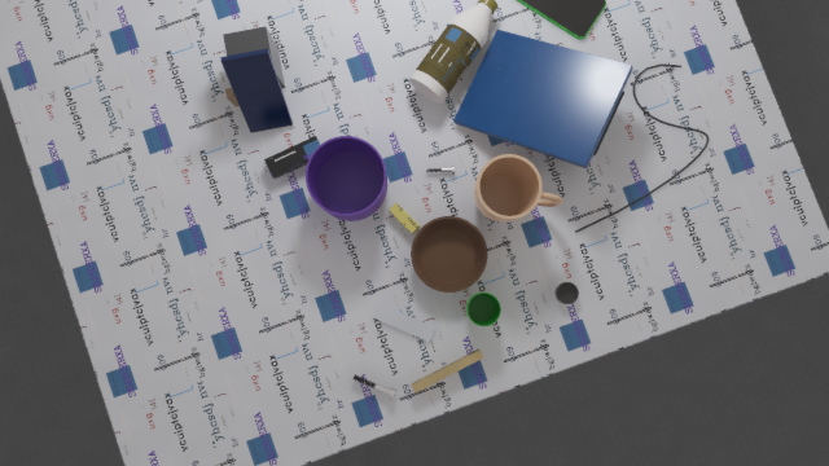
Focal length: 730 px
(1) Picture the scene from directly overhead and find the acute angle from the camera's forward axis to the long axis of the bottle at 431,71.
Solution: 35°
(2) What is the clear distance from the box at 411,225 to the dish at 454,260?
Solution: 8 mm
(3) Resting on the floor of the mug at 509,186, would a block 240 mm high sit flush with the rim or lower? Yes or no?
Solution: no
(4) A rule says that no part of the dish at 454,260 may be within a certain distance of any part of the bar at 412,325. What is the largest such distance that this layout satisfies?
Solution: 57 mm
